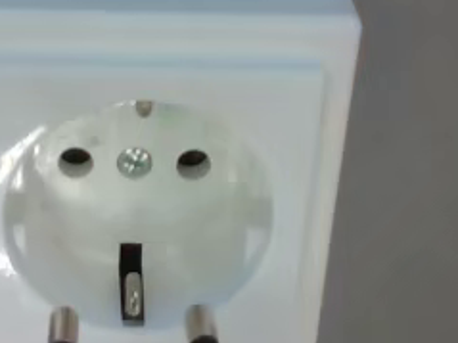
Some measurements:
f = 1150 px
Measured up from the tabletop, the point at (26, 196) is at 4.6 cm.
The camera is 20.5 cm above the tabletop.
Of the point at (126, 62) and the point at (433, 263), the point at (433, 263) is lower.
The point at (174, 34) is 5.6 cm above the tabletop.
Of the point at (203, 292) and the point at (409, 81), the point at (409, 81) is lower.
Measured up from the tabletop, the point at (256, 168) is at 5.0 cm.
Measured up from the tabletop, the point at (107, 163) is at 3.9 cm.
